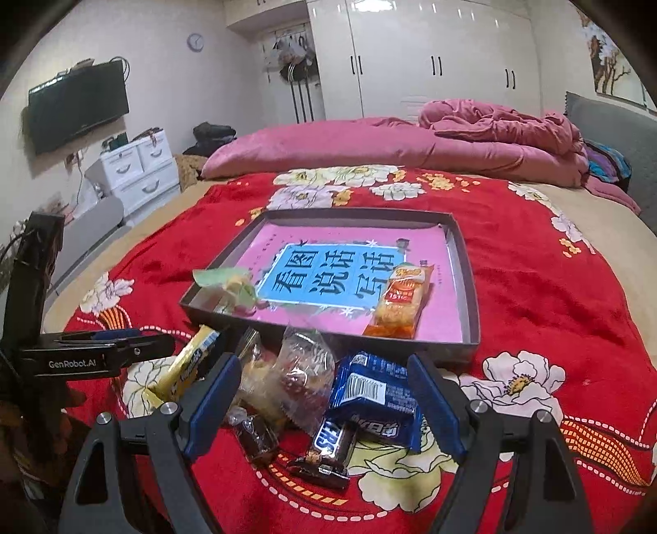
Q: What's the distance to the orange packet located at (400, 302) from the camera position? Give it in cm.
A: 21.6 centimeters
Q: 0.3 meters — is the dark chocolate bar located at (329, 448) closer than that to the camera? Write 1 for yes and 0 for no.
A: 1
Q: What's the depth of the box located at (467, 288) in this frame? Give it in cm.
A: 22.5 centimeters
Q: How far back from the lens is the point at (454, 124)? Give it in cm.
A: 58.7 centimeters
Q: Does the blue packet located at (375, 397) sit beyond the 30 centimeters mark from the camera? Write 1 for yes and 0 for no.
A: 0
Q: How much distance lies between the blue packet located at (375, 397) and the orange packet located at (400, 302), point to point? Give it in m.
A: 0.094 meters
